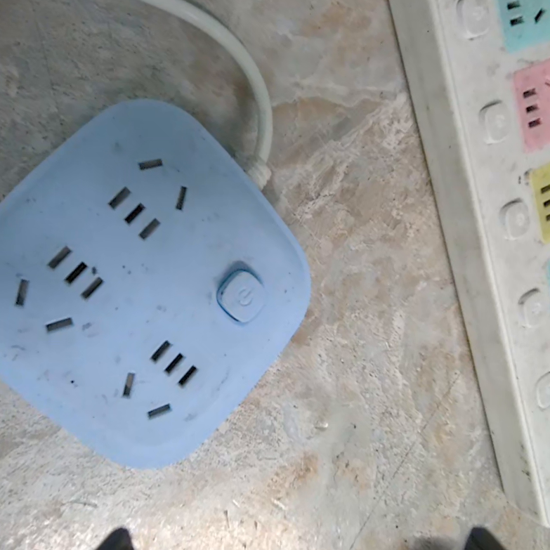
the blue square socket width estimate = 10 cm.
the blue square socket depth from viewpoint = 15 cm.
